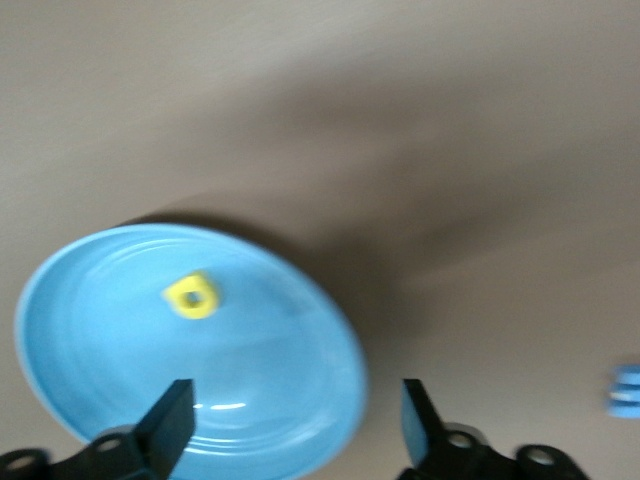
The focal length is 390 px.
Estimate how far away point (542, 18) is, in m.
0.158
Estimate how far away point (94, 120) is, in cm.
18.8
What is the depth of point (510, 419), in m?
0.252
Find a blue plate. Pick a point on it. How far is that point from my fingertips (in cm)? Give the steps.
Where the fingertips would meet: at (298, 390), depth ≈ 16.4 cm
Blue plate: at (101, 350), depth ≈ 23.8 cm
Forward = object depth − fingertip depth = 23.8 − 16.4 = 7.4 cm
Right of the fingertips ≈ -12.7 cm
Down from the fingertips ≈ 0.3 cm
Total distance = √(forward² + right² + down²) = √(7.4² + (-12.7)² + 0.3²) = 14.7 cm
